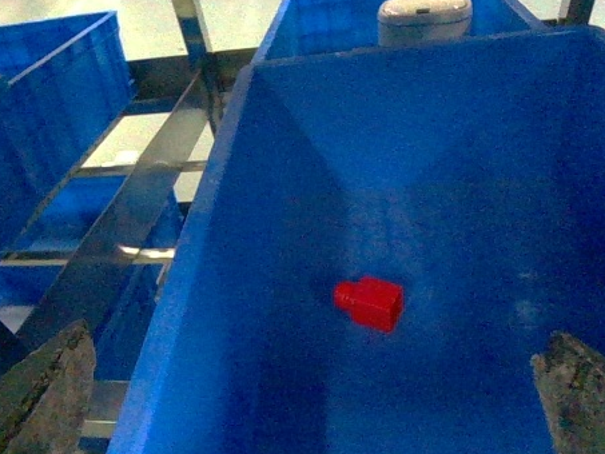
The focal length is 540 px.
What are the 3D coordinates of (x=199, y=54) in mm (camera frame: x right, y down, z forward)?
(-193, -323, 981)

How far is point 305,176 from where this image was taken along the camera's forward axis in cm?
63.6

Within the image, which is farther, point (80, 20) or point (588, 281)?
point (80, 20)

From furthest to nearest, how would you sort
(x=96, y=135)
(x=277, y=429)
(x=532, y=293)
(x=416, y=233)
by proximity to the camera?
(x=96, y=135) > (x=416, y=233) > (x=532, y=293) > (x=277, y=429)

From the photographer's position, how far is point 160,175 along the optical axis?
0.77 metres

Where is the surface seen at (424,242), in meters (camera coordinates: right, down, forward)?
(0.125, 0.016, 0.567)

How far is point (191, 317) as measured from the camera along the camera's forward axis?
29.8 cm

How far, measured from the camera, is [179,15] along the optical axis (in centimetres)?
91.8

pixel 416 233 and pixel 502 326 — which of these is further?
pixel 416 233

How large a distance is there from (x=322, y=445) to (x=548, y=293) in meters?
0.25

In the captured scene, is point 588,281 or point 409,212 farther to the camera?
point 409,212

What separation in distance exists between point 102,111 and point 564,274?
0.76 m

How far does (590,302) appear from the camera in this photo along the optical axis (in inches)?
18.94

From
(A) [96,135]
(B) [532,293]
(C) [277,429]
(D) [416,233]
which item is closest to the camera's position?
(C) [277,429]

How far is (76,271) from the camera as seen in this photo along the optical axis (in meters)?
0.53

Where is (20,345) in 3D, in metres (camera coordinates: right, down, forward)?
(-0.231, 0.097, 0.422)

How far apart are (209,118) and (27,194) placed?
15.75 inches

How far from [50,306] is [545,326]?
0.44 meters

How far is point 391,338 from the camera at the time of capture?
18.59 inches

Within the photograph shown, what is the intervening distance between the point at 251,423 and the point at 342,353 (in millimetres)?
100

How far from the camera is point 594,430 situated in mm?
88

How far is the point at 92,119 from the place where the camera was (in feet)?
2.90

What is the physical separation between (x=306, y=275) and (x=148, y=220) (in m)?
0.27
